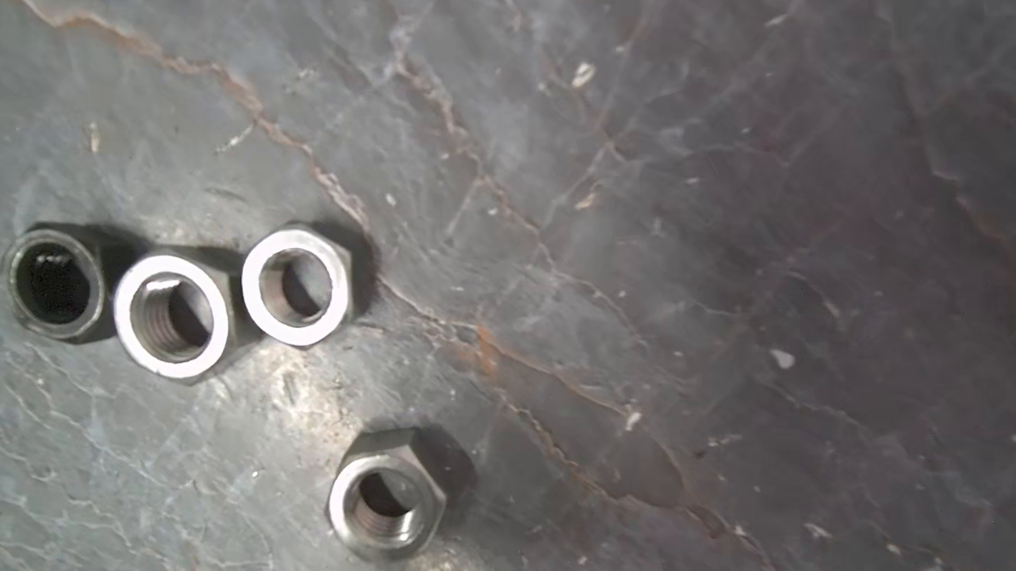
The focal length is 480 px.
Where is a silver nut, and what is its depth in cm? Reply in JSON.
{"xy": [389, 497], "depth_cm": 11.3}
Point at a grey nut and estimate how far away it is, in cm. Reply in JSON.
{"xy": [184, 327], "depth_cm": 10.7}
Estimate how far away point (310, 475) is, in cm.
11.3
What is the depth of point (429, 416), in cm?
11.0
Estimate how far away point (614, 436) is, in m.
0.11
